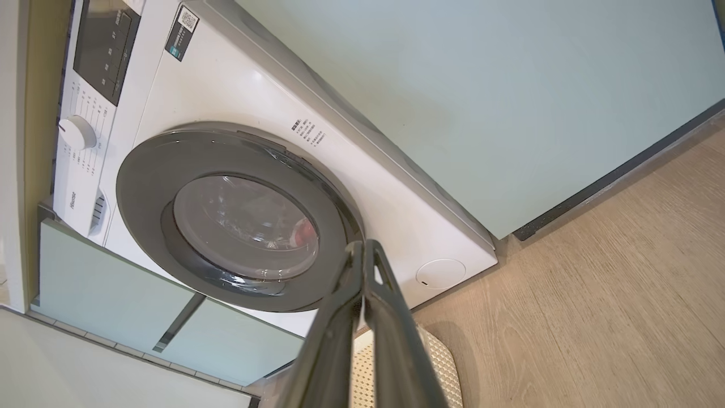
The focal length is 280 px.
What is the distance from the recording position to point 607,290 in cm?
43.8

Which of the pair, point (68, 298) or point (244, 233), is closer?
point (244, 233)

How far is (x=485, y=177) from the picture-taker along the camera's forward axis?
47.1 cm

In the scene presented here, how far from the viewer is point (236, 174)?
47.2 cm

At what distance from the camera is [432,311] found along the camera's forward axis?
27.28 inches

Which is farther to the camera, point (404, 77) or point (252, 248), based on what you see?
point (252, 248)

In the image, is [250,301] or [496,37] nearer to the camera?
[496,37]

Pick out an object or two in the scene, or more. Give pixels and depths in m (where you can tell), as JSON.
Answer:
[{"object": "cream basket", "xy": [441, 362]}, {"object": "white washing machine", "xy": [238, 97], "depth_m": 0.388}]

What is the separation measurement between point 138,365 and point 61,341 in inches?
10.33

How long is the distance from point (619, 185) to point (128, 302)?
4.088 feet

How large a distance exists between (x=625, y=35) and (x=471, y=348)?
577mm

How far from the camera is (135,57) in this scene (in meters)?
0.37

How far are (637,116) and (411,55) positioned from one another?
0.37 metres

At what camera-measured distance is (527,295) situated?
21.14 inches

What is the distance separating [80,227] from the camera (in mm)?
558

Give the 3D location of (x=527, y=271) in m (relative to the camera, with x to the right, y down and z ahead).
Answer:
(0.346, 0.138, 0.567)

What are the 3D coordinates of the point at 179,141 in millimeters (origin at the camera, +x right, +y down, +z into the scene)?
(-273, -95, 409)

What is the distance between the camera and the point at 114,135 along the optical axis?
17.38 inches
